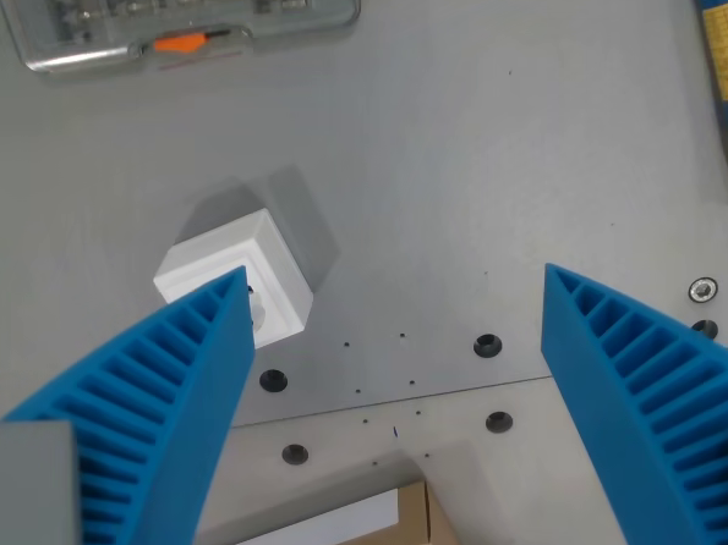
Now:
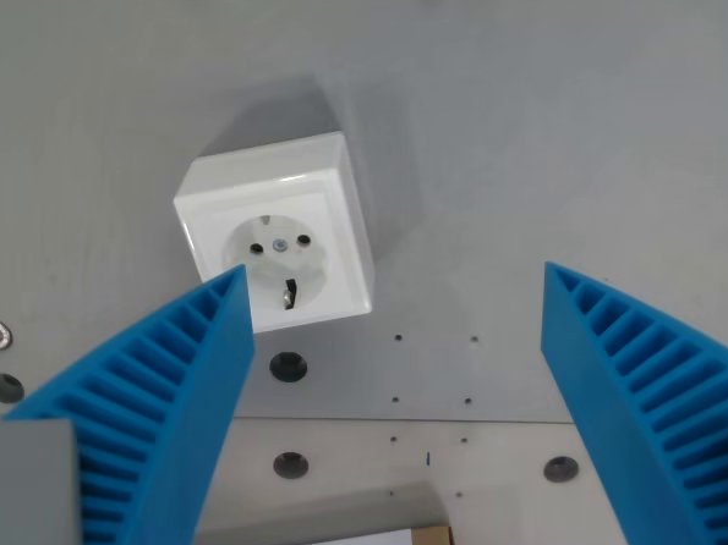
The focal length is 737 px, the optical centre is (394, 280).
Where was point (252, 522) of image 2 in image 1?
[278, 503]
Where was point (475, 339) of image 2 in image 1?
[402, 335]
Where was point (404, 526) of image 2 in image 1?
[391, 487]
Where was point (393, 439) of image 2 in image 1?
[365, 421]
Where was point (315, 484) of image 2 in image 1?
[316, 466]
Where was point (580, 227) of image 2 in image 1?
[454, 239]
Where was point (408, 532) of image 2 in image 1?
[394, 491]
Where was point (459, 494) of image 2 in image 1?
[427, 455]
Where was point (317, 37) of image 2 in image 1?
[232, 150]
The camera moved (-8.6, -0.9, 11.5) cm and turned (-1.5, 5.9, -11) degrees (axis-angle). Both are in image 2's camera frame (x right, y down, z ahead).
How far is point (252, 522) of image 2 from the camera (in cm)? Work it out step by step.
In image 1: (278, 503)
Lens distortion: small
Corrected for the turn = (278, 503) rotated by (1.5, -5.9, 11) degrees = (161, 453)
Shift in x = 161 - 252 = -91 px
Pixels from centre = 161 - 394 = -233 px
Depth = (focal length × move right - pixels from centre × move ahead) / shift = (737 × (-8.6) - (-233) × 11.5) / (-91) = (-6338.2 - (-2679.5)) / (-91) = -3658.7 / (-91) = 40.2 cm
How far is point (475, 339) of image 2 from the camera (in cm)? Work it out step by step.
In image 1: (402, 335)
Lens distortion: small
Corrected for the turn = (402, 335) rotated by (1.5, -5.9, 11) degrees = (318, 309)
Shift in x = 318 - 475 = -157 px
Pixels from centre = 318 - 394 = -76 px
Depth = (focal length × move right - pixels from centre × move ahead) / shift = (737 × (-8.6) - (-76) × 11.5) / (-157) = (-6338.2 - (-874)) / (-157) = -5464.2 / (-157) = 34.8 cm
